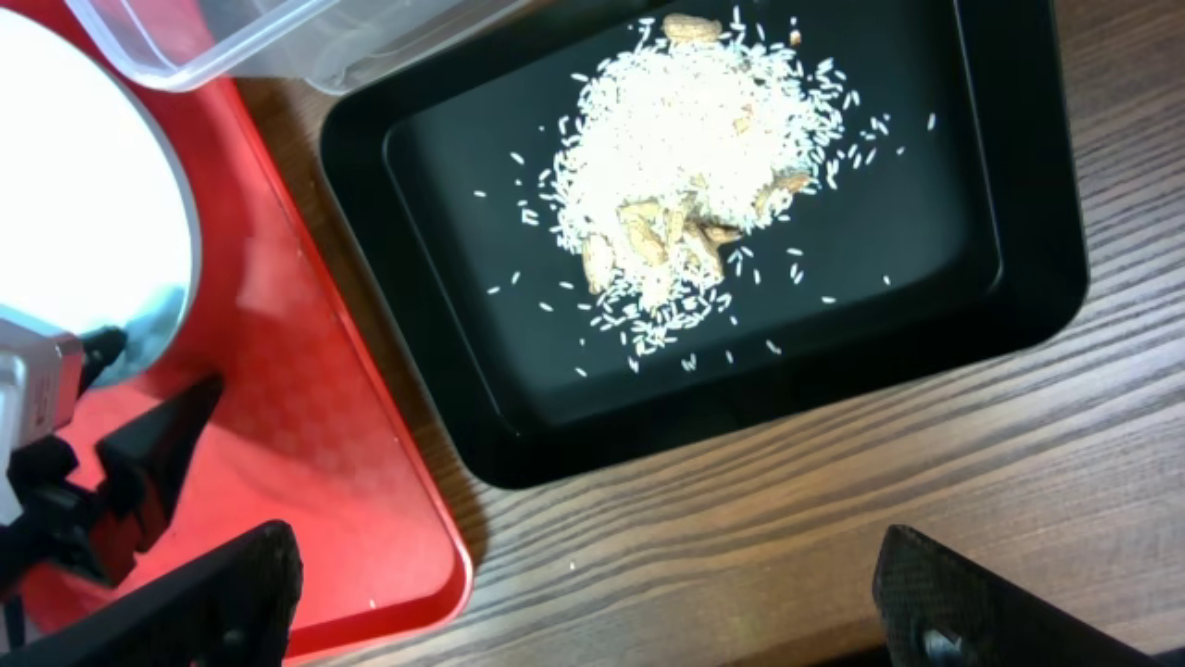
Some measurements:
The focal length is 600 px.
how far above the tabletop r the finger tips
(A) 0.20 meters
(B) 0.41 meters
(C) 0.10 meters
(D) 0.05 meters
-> A
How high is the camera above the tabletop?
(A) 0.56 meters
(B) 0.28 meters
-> B
